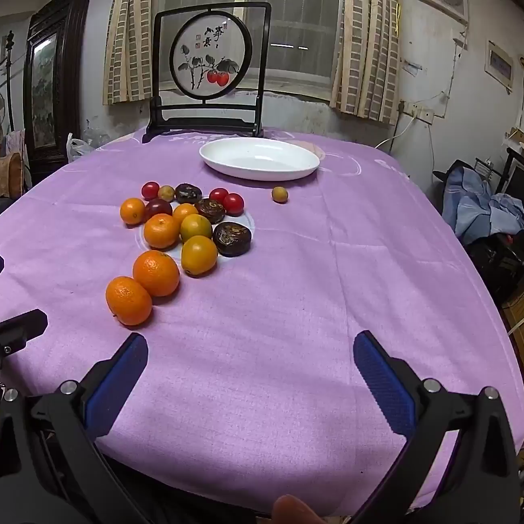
In the image, is the white plate at (242, 157) down or up with respect to the dark fruit at (233, 239)?
up
Relative to the dark fruit at (233, 239), how far left/right, up/down and forward/back is the small yellow fruit at (280, 195), using the camera's directions?
right: 0.064m, up: 0.078m, forward: 0.104m
Does the dark fruit at (233, 239) measure narrower than 0.08m? True or false?
true
Does sliding the white plate at (242, 157) across to the dark fruit at (233, 239) bring it closer to the camera or take it farther from the camera?
closer
